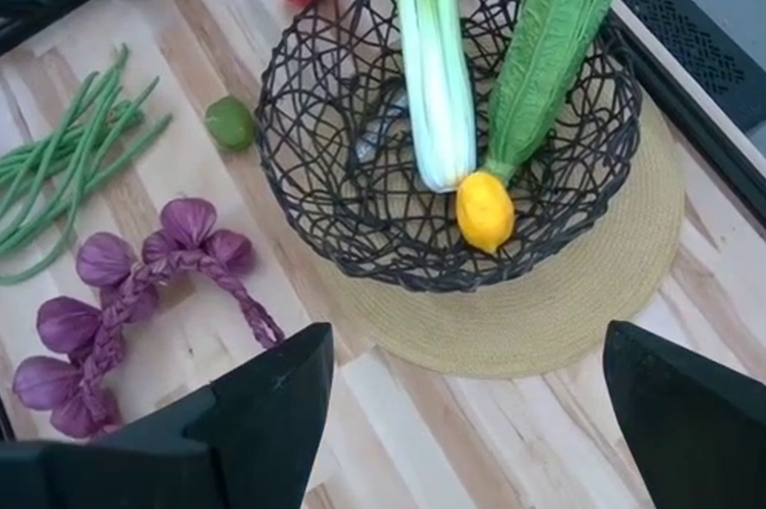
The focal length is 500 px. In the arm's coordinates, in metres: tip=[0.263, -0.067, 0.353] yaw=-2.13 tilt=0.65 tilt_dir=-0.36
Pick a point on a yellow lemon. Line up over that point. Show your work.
Yellow lemon: pixel (484, 207)
Where the gripper would land: (492, 386)
Error right in the picture ≈ 0.000 m
Error up in the picture ≈ 0.147 m
Picture right, in the arm's axes = (cos(yaw), sin(yaw)) = (cos(-2.13), sin(-2.13)) = (-0.531, -0.848)
Picture up, in the arm's axes = (-sin(yaw), cos(yaw)) = (0.848, -0.531)
Move = error right × picture right + error up × picture up = 0.000 × (-0.531, -0.848) + 0.147 × (0.848, -0.531) = (0.125, -0.078) m
New position = tip + move = (0.263, -0.067) + (0.125, -0.078) = (0.388, -0.145) m
Distance to move = √(0.125² + (-0.078)²) = 0.147 m
Lined up before the move (within 0.02 m)? 0.147 ≥ 0.02, so no
